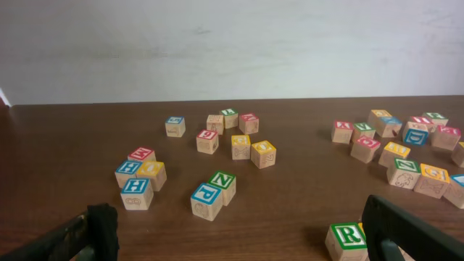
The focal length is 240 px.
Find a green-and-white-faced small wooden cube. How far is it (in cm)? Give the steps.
Location: (222, 180)
Edge pixels: (216, 172), (233, 195)
Apparent size = sqrt((233 - 216)^2 + (195 - 172)^2) = 29 px
Actual size: about 3.9 cm
Distance = focal length * actual size / apparent size = 240 * 3.9 / 29 = 32.3 cm
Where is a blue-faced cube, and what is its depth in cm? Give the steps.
Location: (138, 191)
Edge pixels: (120, 194), (153, 194)
Apparent size = 153 - 120 = 33 px
Actual size: about 4.1 cm
Distance = focal length * actual size / apparent size = 240 * 4.1 / 33 = 29.8 cm
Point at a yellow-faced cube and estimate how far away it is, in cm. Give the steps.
Location: (263, 149)
Edge pixels: (263, 141), (263, 167)
Apparent size = 167 - 141 = 26 px
Actual size: about 4.4 cm
Distance = focal length * actual size / apparent size = 240 * 4.4 / 26 = 40.6 cm
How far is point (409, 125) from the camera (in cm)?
43.8
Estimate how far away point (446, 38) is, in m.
0.57
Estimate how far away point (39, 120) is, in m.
0.55
